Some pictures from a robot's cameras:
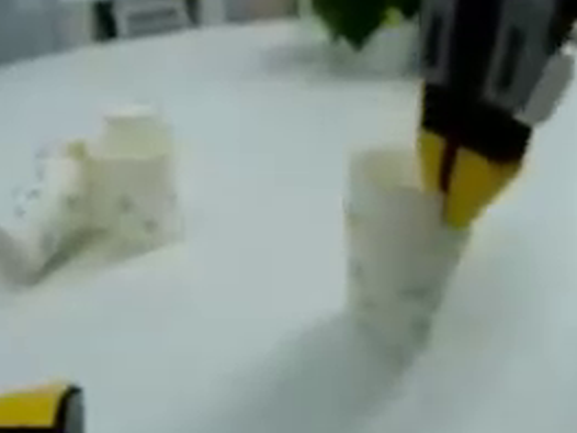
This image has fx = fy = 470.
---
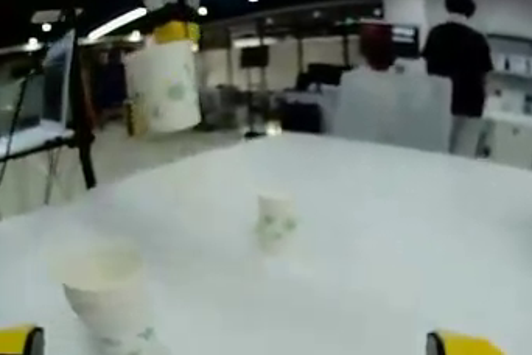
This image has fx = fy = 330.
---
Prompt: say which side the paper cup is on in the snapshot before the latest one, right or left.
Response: right

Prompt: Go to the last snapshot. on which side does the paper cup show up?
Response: left

